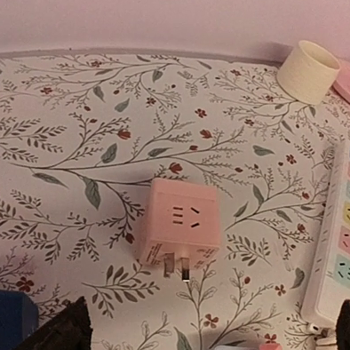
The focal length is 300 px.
* **L/R of the pink cube adapter at 178,221 w.r.t. gripper:** left
* **TCP to the pink cube adapter at 178,221 along tool axis:** 13.2 cm
